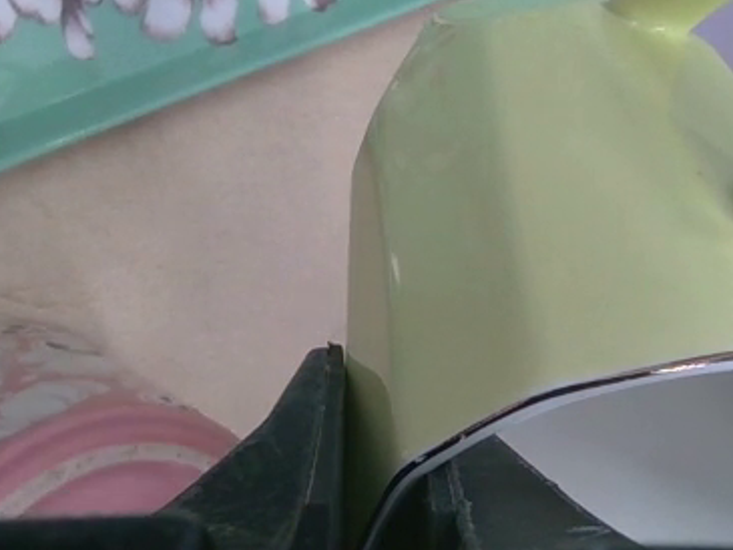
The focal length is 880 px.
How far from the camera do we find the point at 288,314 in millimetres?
332

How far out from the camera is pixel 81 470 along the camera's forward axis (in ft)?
0.573

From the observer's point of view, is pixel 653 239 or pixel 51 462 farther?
pixel 51 462

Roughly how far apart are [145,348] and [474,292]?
0.724 ft

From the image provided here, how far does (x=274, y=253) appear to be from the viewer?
326 mm

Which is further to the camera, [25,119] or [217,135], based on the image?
[217,135]

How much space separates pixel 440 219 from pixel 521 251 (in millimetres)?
16

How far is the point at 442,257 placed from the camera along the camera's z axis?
108mm

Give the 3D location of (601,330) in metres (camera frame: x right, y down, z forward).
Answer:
(0.025, 0.006, 0.091)

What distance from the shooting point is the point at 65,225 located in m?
0.282

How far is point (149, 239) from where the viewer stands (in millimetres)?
298

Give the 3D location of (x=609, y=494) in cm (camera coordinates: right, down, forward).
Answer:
(4.1, 3.7, 14.7)

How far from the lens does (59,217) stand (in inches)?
11.03

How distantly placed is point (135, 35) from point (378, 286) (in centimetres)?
19.9

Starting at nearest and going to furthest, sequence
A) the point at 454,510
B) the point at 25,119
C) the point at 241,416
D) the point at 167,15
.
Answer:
the point at 454,510, the point at 25,119, the point at 167,15, the point at 241,416

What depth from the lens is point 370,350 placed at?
11.2 cm

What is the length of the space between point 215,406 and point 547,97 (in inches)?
9.00

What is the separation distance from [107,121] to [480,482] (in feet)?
0.703

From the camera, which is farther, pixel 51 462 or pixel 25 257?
pixel 25 257

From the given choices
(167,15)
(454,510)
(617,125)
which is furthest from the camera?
(167,15)

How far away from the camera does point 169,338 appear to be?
0.307 m

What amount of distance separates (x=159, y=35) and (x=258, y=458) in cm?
22.8

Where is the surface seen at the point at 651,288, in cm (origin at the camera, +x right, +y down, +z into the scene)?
(3.0, 0.1, 9.2)
